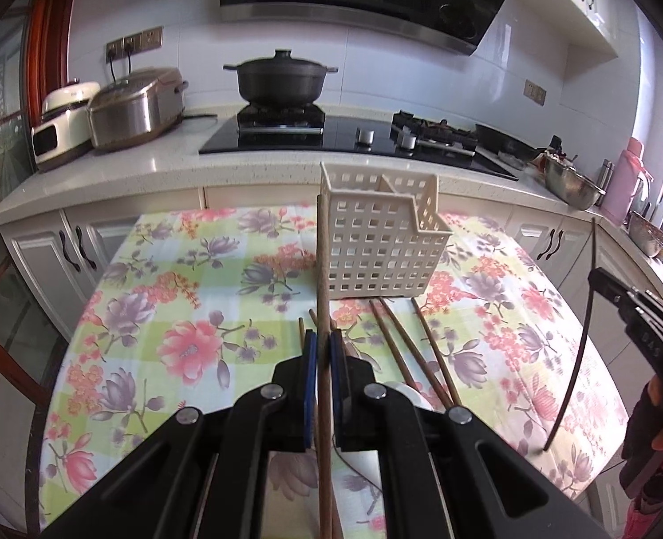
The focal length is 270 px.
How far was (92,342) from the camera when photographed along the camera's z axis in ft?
0.763

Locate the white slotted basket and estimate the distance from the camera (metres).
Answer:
[382,241], 0.285 metres

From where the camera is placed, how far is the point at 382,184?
1.026 feet

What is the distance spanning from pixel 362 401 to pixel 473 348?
0.952 feet

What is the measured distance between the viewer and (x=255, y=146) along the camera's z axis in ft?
1.592

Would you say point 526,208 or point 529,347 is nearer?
point 529,347

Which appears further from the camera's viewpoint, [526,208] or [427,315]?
[526,208]

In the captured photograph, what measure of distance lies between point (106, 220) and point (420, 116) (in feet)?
3.650

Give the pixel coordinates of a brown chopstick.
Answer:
[323,267]

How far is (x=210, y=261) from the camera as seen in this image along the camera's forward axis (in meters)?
0.367

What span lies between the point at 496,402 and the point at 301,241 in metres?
0.353

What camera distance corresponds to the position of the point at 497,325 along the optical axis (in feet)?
1.078

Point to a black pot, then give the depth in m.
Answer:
(279, 79), 0.504 m

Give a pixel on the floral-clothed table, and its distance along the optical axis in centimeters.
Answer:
(170, 316), 28.6 centimeters

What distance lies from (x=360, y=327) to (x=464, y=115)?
1117mm

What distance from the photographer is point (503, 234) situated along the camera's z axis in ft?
1.780

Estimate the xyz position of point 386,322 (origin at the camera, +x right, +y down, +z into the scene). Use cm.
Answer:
(6.5, 6.3, 31.8)

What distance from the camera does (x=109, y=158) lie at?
47.2 cm

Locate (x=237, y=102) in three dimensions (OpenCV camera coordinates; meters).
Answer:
(-0.335, -0.603, 0.813)

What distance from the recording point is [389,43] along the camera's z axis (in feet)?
2.406

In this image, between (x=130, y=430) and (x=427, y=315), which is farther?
(x=427, y=315)
